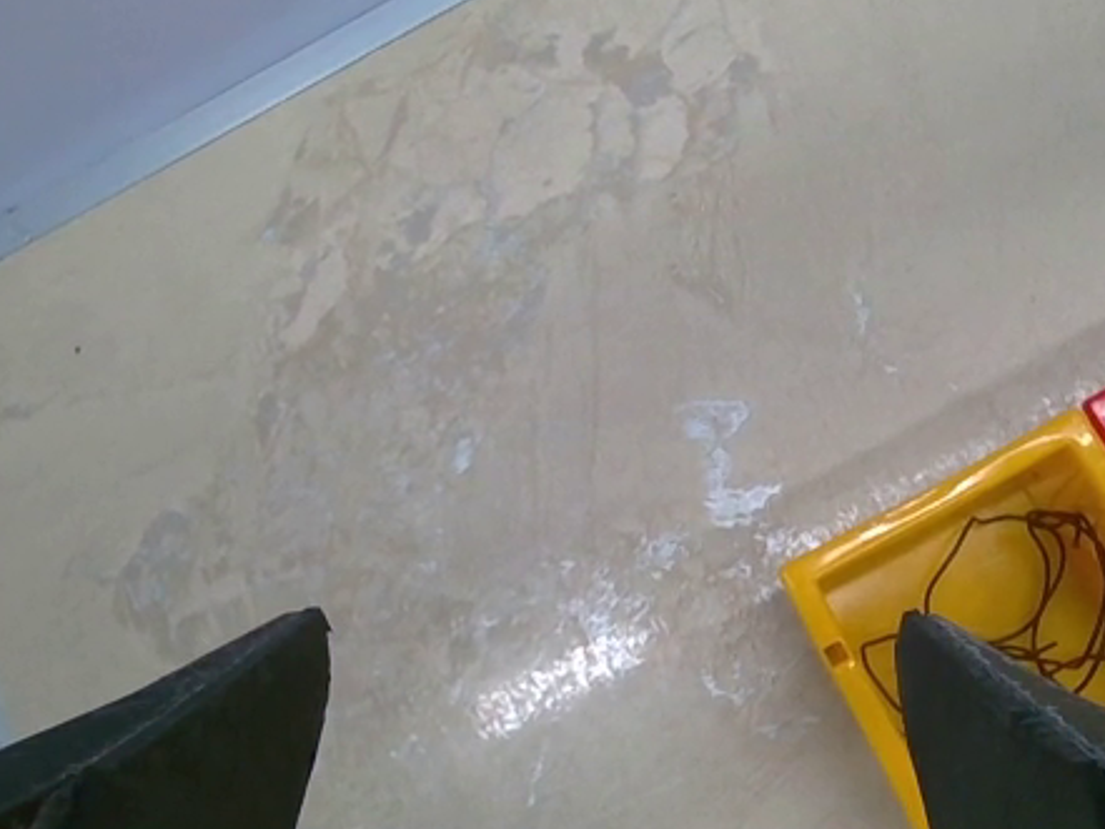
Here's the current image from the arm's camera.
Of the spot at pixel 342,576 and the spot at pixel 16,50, the spot at pixel 342,576 is lower.
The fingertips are 27.2 centimeters off the table.
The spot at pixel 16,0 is 8.3 centimeters above the table.
